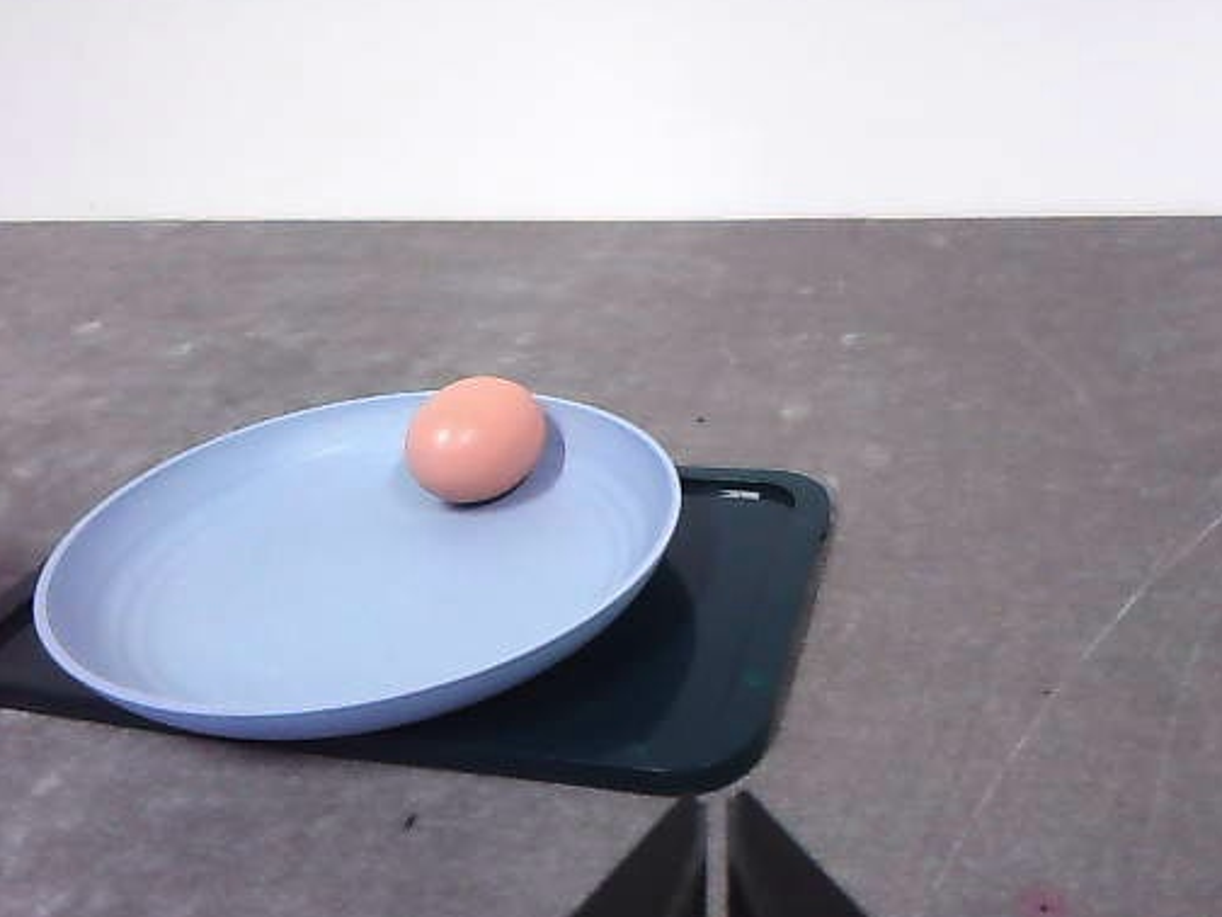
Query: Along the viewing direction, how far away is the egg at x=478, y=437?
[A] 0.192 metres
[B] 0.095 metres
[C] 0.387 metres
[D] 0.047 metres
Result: [C] 0.387 metres
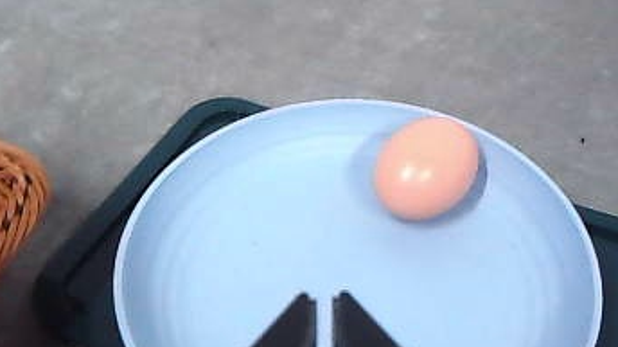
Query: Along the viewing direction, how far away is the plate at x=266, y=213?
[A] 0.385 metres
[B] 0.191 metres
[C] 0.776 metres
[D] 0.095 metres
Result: [A] 0.385 metres
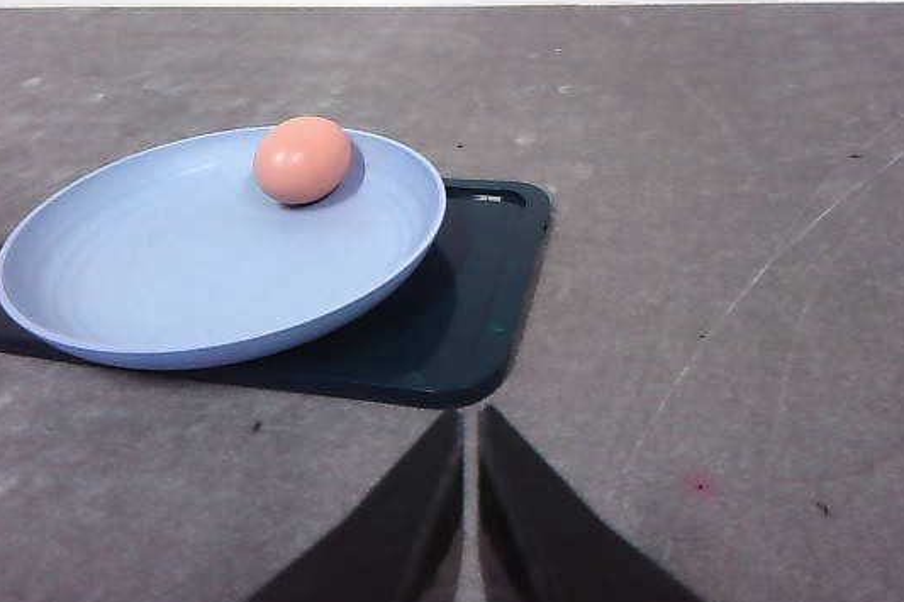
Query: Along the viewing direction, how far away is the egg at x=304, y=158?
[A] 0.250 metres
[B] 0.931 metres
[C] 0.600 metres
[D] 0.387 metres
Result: [D] 0.387 metres
